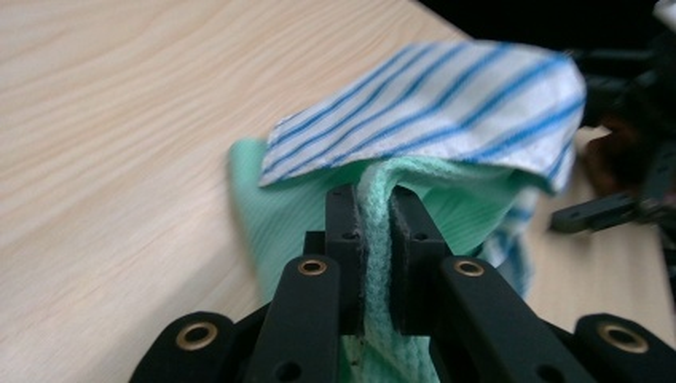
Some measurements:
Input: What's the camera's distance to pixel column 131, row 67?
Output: roughly 176 mm
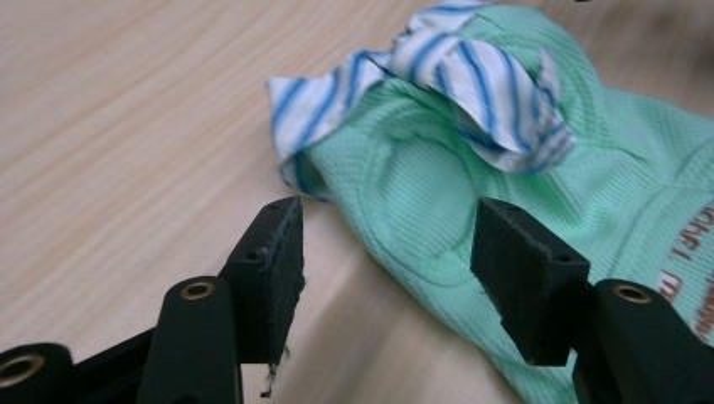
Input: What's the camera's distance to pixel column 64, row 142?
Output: roughly 163 mm
